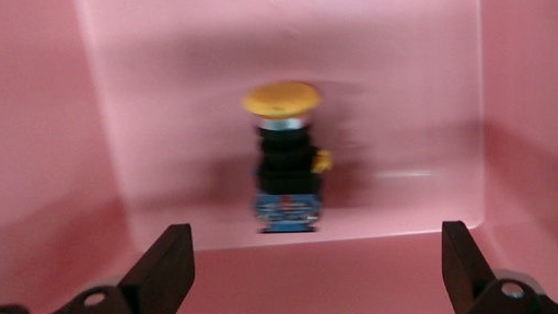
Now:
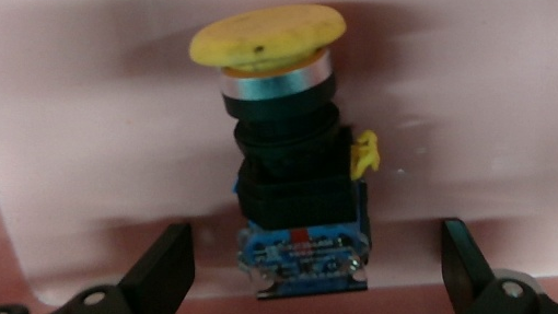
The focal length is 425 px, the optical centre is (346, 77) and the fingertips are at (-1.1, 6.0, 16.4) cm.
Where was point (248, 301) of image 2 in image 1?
[253, 233]
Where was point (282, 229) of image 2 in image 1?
[277, 195]
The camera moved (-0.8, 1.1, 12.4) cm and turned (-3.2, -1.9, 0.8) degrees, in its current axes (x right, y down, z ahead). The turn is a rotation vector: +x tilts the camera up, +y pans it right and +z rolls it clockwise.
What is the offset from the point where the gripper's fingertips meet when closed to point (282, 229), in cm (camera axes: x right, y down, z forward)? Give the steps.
Same point in image 1: (277, 195)
Lens distortion: small
Without the rotation = (277, 195) rotated by (3.2, 1.9, -0.8) degrees = (294, 170)
Shift in y = 170 - 229 = -59 px
Pixels from centre = 170 - 77 = 93 px
Depth = (focal length × move down - pixels from centre × move ahead) / shift = (425 × 1.1 - 93 × 12.4) / (-59) = (467.5 - 1153.2) / (-59) = -685.7 / (-59) = 11.6 cm
Right of the camera = (x - centre x) × depth / focal length = (282 - 346) × 11.6 / 425 = -1.7 cm
Down from the camera = (y - centre y) × depth / focal length = (229 - 77) × 11.6 / 425 = 4.1 cm
Offset = (right, down, depth) - fingertips = (-1.7, 4.1, 11.6) - (-1.1, 6.0, 16.4) = (-0.6, -1.9, -4.8) cm
Is that point where the fingertips would close? no
